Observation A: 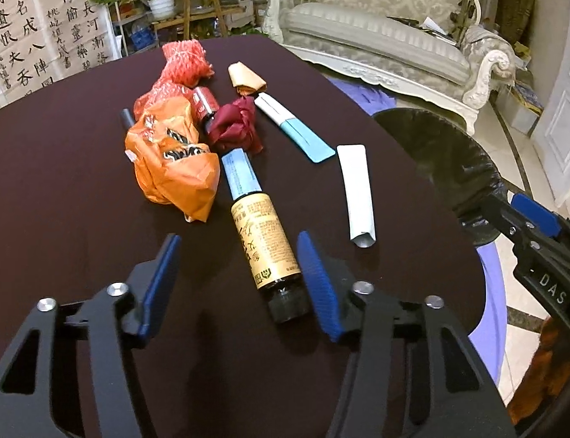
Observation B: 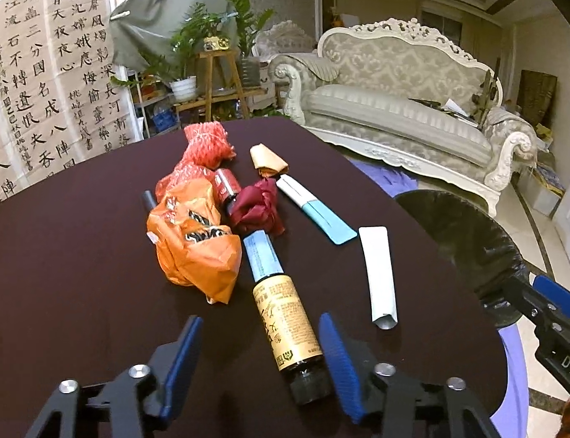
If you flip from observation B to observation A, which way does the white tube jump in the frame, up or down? Up.
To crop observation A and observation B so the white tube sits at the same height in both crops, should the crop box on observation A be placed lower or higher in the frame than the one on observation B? Higher.
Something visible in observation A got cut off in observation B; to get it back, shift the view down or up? Down.
